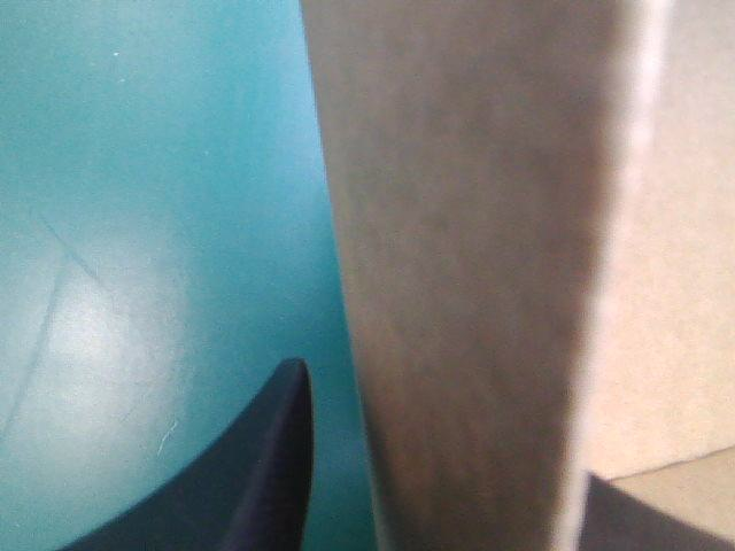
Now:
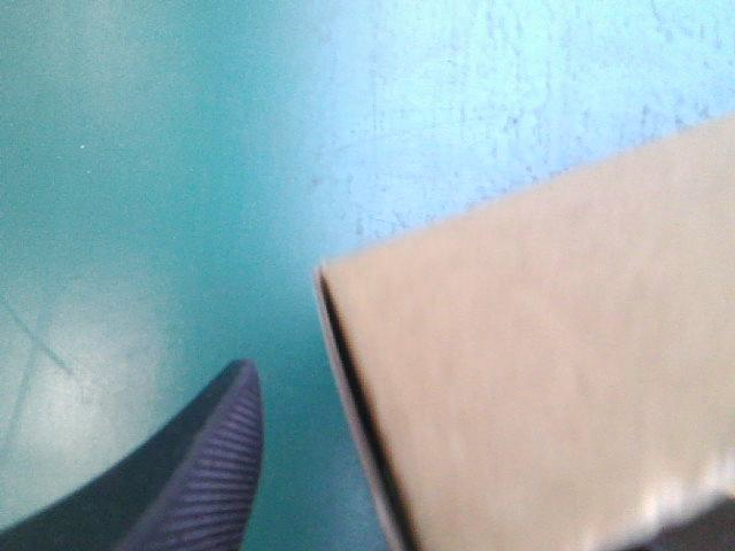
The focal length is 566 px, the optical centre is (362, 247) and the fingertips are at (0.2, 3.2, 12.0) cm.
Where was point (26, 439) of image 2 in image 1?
[59, 344]
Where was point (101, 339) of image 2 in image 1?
[130, 251]
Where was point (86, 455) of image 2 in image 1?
[117, 363]
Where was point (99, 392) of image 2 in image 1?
[129, 303]
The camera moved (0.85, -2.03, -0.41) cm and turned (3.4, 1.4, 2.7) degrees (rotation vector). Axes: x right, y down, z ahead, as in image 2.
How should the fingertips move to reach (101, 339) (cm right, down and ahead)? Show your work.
In image 1: (130, 251)
Lens distortion: small
With the camera's turn undone = (130, 251) rotated by (-3.4, -1.4, -2.7) degrees = (114, 296)
Disparity in y = 296 - 339 = -43 px
Pixels from centre = 296 - 247 = 49 px
Depth = (focal length * move down - pixels from centre * move ahead) / disparity = (566 * (-2.03) - 49 * (-0.41)) / (-43) = (-1148.98 - (-20.09)) / (-43) = -1128.89 / (-43) = 26.3 cm
Right of the camera = (x - centre x) * depth / focal length = (101 - 362) * 26.3 / 566 = -12.1 cm
Down from the camera = (y - centre y) * depth / focal length = (339 - 247) * 26.3 / 566 = 4.3 cm
Offset = (right, down, depth) - fingertips = (-12.1, 4.3, 26.3) - (0.2, 3.2, 12.0) = (-12.3, 1.1, 14.3) cm
Between the fingers? no
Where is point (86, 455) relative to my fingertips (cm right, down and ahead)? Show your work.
In image 1: (117, 363)
Lens distortion: small
With the camera's turn undone = (117, 363) rotated by (-3.4, -1.4, -2.7) degrees = (103, 412)
Disparity in y = 412 - 455 = -43 px
Pixels from centre = 412 - 247 = 165 px
Depth = (focal length * move down - pixels from centre * move ahead) / disparity = (566 * (-2.03) - 165 * (-0.41)) / (-43) = (-1148.98 - (-67.65)) / (-43) = -1081.33 / (-43) = 25.1 cm
Right of the camera: about -12.1 cm
Down from the camera: about 9.1 cm
Offset = (right, down, depth) - fingertips = (-12.1, 9.1, 25.1) - (0.2, 3.2, 12.0) = (-12.3, 5.9, 13.1) cm
Between the fingers? no
